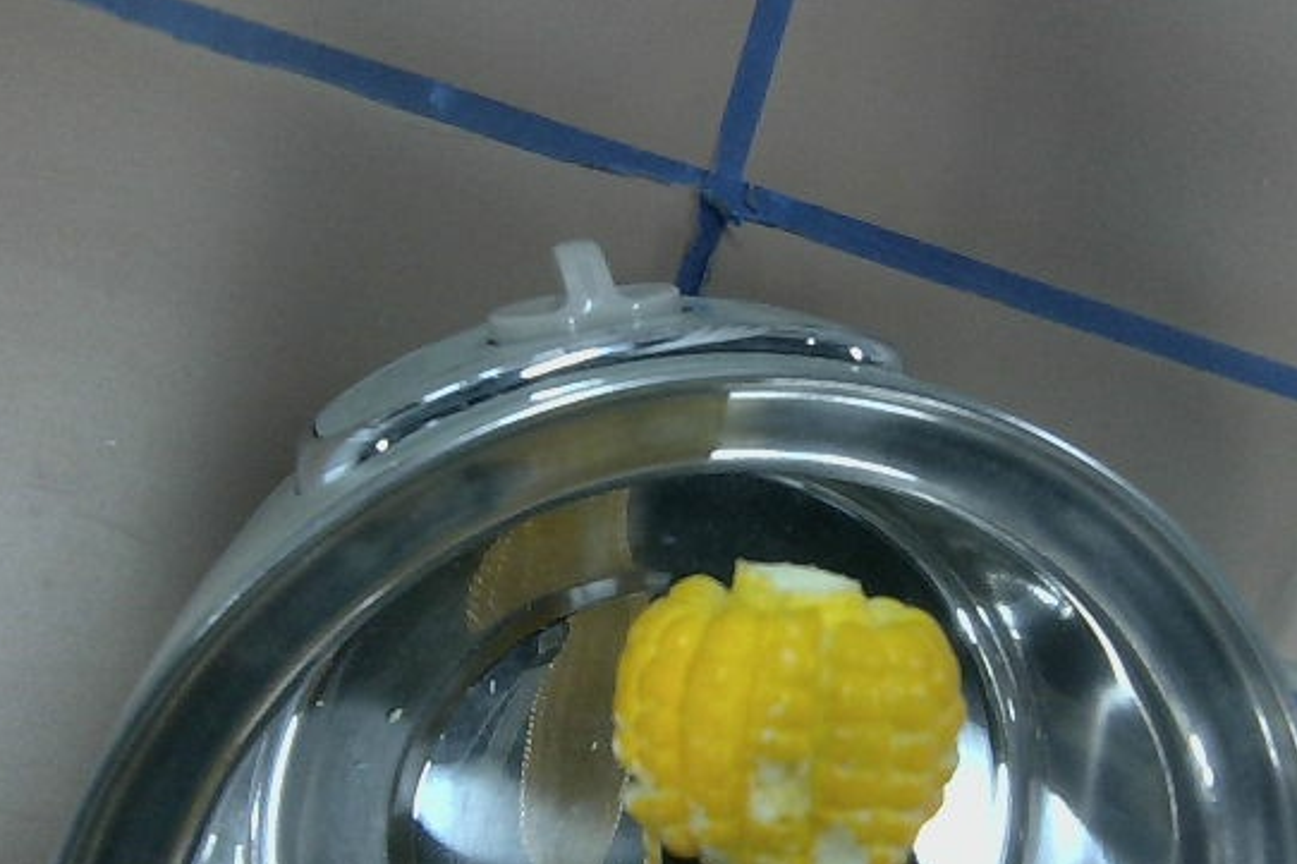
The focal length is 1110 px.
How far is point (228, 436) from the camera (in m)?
0.290
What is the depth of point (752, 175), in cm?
31.0
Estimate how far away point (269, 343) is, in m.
0.289
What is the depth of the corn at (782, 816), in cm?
14.1
